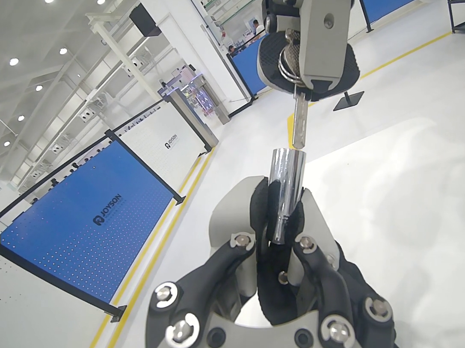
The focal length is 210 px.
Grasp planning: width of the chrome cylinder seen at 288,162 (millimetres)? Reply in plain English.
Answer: For the chrome cylinder seen at 288,162, the width is 17 mm.
